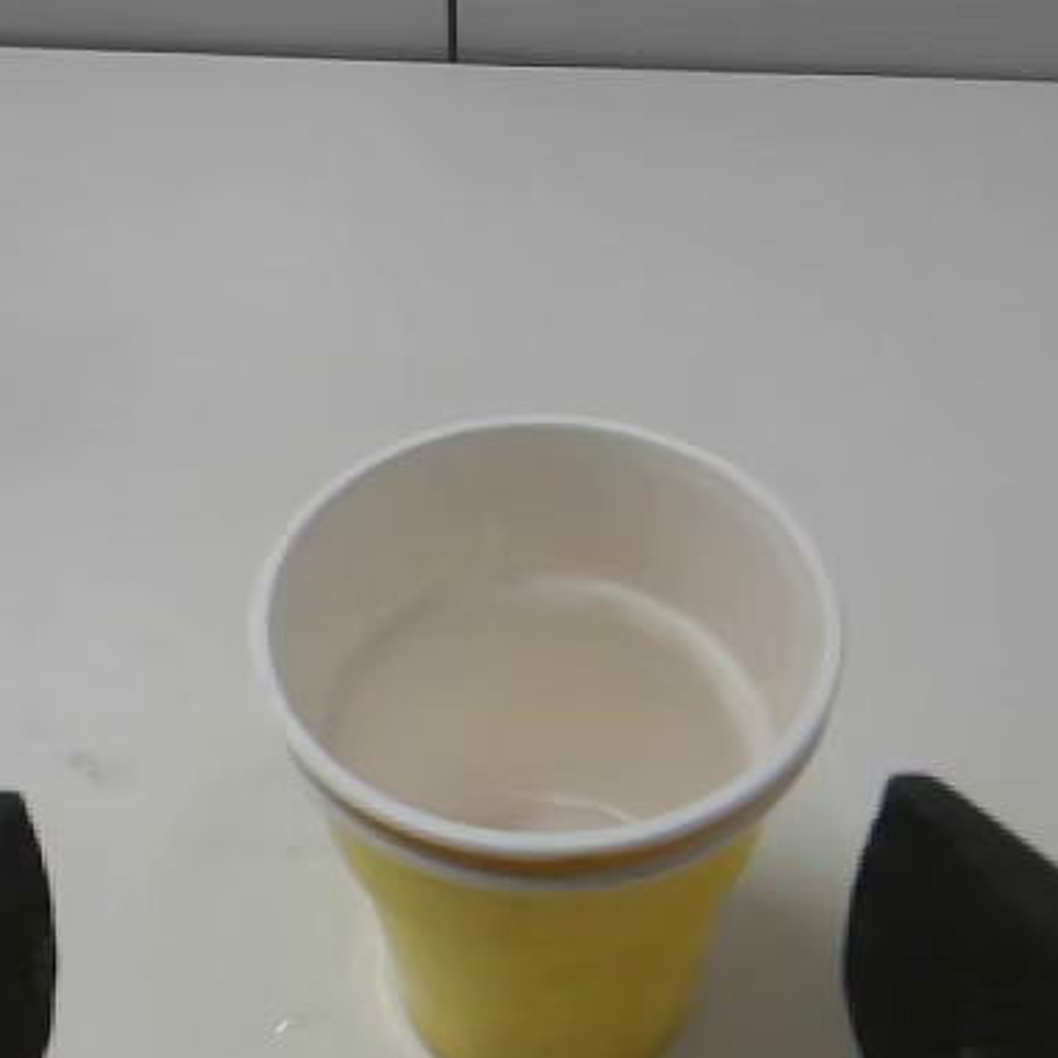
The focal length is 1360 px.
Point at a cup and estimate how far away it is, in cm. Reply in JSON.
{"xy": [549, 638], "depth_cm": 20.2}
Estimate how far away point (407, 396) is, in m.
0.323
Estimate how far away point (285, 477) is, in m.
0.305
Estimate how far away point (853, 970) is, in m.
0.122
